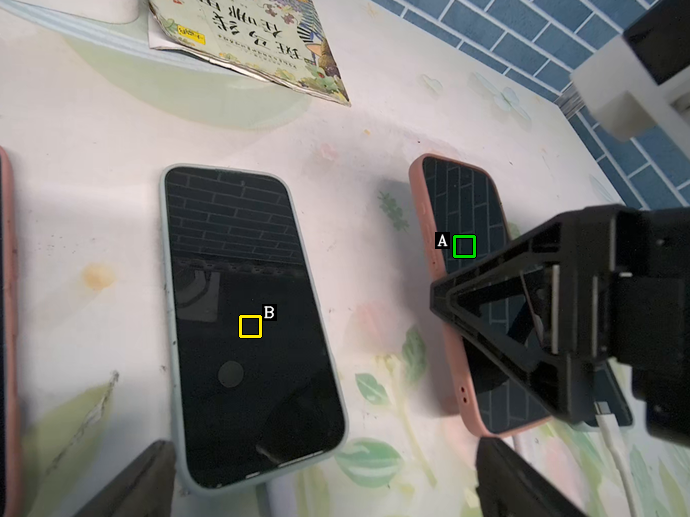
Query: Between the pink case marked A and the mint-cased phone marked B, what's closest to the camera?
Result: the mint-cased phone
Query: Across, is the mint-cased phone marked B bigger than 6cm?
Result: yep
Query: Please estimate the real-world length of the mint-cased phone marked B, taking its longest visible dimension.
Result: 14.6cm
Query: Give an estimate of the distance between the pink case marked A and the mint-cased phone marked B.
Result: 12.6cm
